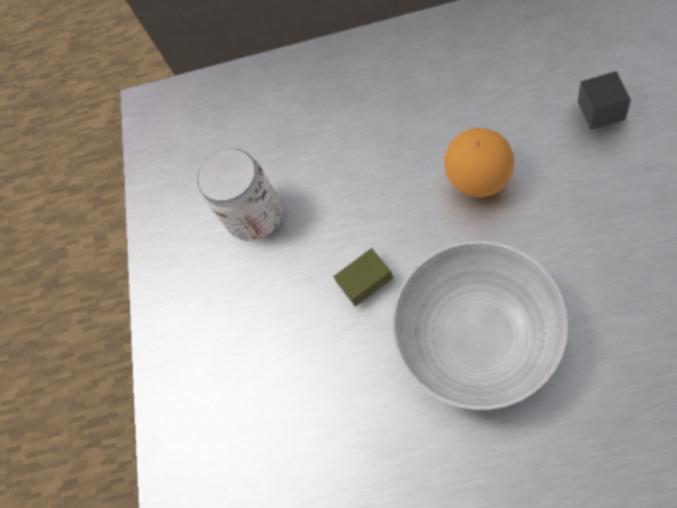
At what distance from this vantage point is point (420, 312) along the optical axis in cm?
82.5

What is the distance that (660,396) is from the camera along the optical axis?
2.490ft

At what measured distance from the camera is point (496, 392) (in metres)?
0.776

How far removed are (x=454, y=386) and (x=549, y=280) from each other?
0.492 ft

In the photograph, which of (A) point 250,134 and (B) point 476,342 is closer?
(B) point 476,342

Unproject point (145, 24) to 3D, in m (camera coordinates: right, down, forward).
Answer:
(-0.333, -0.395, 1.271)

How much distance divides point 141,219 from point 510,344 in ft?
1.608

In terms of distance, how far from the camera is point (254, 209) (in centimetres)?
85.5

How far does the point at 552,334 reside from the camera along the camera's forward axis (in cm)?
77.6

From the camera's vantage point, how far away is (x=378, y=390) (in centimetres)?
82.0

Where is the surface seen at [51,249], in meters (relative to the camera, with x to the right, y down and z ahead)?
(-0.728, -0.014, 1.921)

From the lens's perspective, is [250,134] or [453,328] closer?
[453,328]

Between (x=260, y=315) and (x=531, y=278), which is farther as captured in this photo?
(x=260, y=315)

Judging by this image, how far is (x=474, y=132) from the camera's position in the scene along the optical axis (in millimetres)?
839

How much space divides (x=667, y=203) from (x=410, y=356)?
0.345 meters

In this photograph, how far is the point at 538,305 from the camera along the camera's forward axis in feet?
2.621

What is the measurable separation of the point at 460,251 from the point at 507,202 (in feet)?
0.348
